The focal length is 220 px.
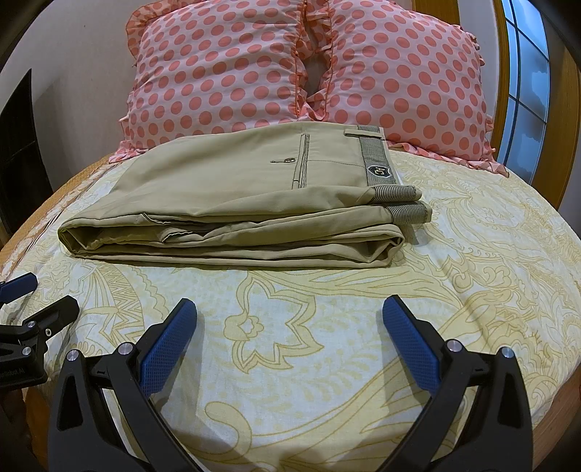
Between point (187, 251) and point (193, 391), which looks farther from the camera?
point (187, 251)

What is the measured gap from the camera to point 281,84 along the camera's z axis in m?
0.367

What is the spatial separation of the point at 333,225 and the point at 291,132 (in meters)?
0.184

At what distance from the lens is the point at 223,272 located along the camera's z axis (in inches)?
5.31

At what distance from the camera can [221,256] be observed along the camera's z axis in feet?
0.452

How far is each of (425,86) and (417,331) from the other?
437 mm

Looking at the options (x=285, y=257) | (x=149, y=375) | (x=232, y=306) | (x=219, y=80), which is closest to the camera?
(x=149, y=375)

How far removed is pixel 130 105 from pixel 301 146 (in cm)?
47.9

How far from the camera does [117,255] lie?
142 millimetres

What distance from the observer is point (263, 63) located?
1.129 feet

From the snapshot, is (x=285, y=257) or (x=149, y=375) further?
(x=285, y=257)

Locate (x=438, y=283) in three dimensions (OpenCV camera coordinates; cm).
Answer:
(9.6, 3.0, 11.7)

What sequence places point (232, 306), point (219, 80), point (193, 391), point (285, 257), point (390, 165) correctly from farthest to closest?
point (219, 80), point (390, 165), point (285, 257), point (232, 306), point (193, 391)

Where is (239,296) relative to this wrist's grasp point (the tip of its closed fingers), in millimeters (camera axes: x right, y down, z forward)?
(-29, -3, -9)

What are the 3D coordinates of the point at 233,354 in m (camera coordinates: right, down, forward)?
(-0.026, 0.056, 0.092)

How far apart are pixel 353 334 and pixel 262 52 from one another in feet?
1.575

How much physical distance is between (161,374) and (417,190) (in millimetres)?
183

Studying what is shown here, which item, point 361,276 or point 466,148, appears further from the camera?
point 466,148

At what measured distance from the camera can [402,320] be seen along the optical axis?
0.275 ft

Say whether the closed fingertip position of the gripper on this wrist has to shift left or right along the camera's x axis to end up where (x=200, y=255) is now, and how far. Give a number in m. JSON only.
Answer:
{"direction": "left", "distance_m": 0.059}

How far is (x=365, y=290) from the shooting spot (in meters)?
0.120

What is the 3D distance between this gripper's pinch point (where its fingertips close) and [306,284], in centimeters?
1.3

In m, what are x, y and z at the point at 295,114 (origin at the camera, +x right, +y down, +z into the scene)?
(0.012, -0.239, 0.392)

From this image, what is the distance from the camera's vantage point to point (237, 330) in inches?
4.05

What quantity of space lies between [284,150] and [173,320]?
0.678 feet

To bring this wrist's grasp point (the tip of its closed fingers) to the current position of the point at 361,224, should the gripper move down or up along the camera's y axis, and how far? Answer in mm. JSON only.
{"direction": "up", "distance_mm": 44}

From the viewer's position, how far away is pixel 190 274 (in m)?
0.133
